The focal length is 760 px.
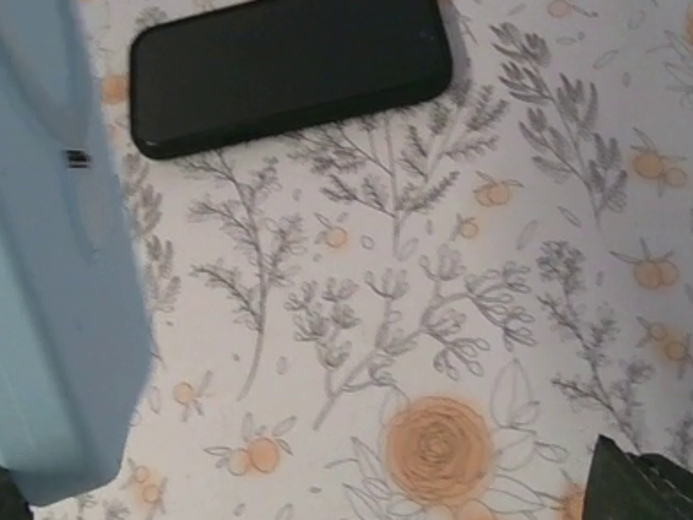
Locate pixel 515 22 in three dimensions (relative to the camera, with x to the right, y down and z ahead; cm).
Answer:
(7.7, -11.0, 35.0)

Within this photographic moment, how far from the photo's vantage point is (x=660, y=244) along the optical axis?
11.73 inches

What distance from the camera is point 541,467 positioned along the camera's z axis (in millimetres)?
274

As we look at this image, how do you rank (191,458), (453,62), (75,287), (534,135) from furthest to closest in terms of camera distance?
(453,62), (534,135), (191,458), (75,287)

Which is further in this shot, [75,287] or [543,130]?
[543,130]

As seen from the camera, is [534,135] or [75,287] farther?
[534,135]

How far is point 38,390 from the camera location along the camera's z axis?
8.7 centimetres

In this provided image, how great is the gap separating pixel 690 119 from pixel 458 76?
98mm

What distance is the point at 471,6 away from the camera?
358mm

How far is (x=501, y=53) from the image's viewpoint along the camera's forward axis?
0.344 metres

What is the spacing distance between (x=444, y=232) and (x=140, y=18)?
8.00 inches

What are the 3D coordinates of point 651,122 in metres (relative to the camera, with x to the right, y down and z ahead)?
(0.126, -0.057, 0.319)

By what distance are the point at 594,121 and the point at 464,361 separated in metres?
0.118

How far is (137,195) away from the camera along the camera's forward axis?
1.142ft

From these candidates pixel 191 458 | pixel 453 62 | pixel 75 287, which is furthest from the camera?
pixel 453 62

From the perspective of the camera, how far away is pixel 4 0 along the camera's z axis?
0.336 ft

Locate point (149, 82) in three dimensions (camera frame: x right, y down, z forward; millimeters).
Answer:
(-95, -86, 359)

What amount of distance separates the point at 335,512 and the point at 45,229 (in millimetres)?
208

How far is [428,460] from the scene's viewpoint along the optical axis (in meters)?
0.281

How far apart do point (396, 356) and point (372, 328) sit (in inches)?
0.60

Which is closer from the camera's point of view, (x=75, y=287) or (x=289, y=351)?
(x=75, y=287)

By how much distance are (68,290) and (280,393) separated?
0.673 ft

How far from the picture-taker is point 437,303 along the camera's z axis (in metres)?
0.304
